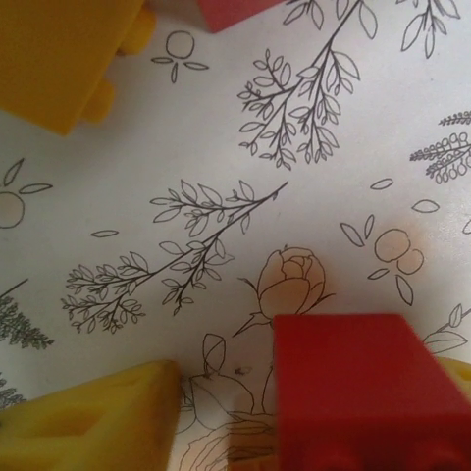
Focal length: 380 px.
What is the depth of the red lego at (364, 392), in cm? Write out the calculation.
Physical size ~ 3.3 cm
Opposite edges: (276, 392), (461, 392)
Size in pixels = 461 - 276 = 185 px
Depth = focal length * physical size / size in pixels = 380 * 3.3 / 185 = 6.8 cm
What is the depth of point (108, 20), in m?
0.063
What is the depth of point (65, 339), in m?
0.090
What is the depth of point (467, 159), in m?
0.088
